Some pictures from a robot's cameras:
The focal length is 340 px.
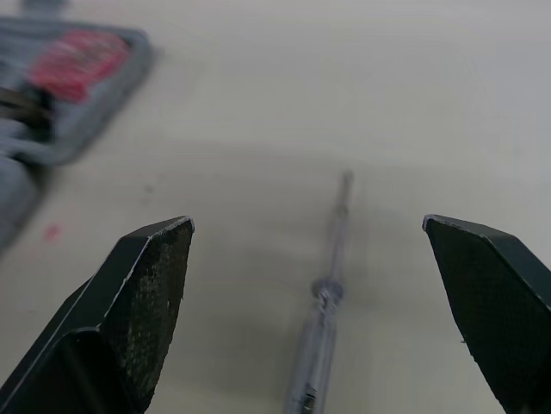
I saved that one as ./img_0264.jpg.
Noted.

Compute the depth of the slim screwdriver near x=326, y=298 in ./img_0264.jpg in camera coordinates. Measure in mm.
136
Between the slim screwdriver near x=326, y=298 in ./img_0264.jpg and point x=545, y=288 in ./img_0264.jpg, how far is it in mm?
84
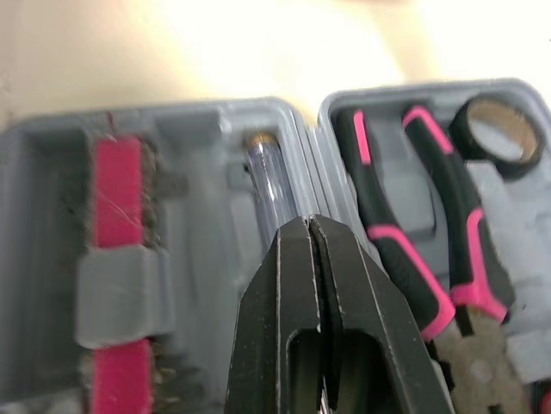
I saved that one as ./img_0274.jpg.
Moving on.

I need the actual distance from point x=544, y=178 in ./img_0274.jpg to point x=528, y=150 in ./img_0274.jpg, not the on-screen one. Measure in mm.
15
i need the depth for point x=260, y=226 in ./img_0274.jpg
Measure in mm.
130
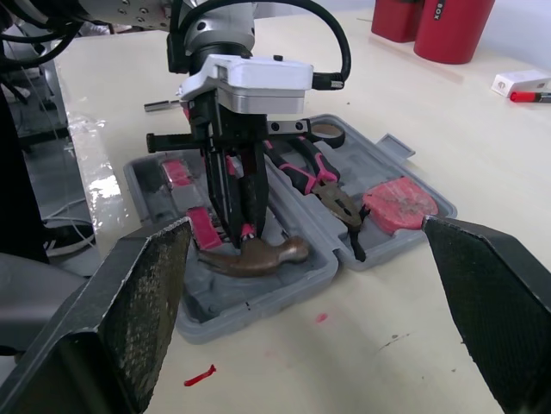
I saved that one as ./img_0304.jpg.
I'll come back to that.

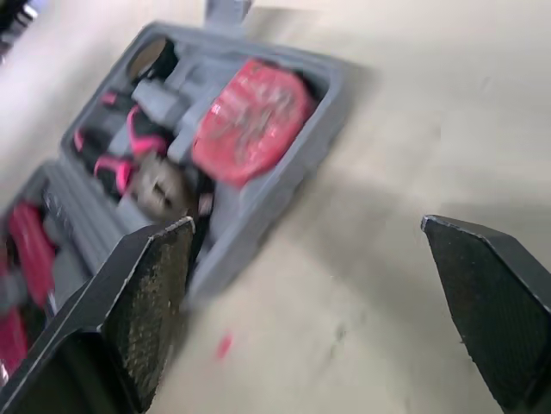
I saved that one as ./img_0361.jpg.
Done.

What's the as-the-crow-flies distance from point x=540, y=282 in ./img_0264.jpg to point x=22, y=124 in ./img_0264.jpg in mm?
240
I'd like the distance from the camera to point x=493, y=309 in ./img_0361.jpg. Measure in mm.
69
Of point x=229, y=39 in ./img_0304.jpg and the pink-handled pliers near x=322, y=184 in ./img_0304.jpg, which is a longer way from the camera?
pink-handled pliers near x=322, y=184 in ./img_0304.jpg
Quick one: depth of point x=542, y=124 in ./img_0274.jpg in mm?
158
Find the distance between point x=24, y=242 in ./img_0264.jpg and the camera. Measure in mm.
167
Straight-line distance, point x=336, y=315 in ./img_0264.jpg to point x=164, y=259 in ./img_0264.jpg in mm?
79
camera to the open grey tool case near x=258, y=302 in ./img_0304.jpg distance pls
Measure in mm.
215
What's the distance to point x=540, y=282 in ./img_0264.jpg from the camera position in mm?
61
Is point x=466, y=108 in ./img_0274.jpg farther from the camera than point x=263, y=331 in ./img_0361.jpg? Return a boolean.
True
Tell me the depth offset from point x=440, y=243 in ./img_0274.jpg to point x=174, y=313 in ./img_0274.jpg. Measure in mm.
-25
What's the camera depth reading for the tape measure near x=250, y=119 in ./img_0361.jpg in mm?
152
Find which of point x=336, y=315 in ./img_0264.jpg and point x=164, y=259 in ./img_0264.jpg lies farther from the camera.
point x=336, y=315 in ./img_0264.jpg
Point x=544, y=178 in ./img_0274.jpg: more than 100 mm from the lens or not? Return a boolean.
True
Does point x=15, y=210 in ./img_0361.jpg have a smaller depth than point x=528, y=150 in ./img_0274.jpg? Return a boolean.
False
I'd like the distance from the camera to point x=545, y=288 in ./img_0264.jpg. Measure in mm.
60
